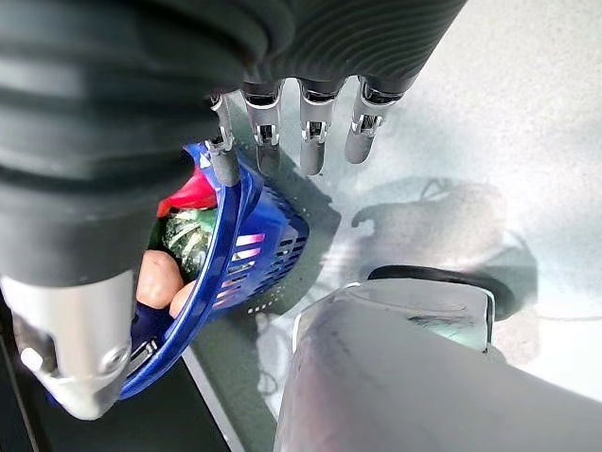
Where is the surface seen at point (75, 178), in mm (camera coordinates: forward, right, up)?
(42, -33, 7)

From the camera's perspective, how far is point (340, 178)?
0.588 meters

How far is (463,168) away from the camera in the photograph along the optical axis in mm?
533

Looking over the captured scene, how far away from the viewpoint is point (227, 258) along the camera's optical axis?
0.787 feet

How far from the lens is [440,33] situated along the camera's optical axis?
8.5 centimetres

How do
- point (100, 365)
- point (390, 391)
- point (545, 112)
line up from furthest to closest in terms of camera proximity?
point (545, 112), point (390, 391), point (100, 365)

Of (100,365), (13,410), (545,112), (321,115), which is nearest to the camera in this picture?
(100,365)

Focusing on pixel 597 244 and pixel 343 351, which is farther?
pixel 597 244

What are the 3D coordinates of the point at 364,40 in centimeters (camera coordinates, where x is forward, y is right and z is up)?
(7.7, 1.6, 4.6)

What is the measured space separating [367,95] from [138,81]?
11.4 centimetres

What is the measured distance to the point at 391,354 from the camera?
0.399 feet

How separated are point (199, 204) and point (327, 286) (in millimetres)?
296

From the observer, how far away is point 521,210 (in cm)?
50.2

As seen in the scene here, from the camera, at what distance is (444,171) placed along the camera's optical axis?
54.0 cm

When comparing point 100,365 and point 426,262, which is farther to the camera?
point 426,262

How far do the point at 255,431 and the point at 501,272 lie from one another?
1.837ft

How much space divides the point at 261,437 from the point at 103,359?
68.2cm

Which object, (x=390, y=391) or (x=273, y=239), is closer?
(x=390, y=391)

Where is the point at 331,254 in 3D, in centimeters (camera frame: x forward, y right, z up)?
(58.2, 5.9, -5.5)

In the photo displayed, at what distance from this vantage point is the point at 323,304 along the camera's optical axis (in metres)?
0.222

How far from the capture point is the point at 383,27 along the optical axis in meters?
0.073

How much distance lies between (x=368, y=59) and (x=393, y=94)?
47 mm

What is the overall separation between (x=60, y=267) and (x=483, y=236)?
57.7cm
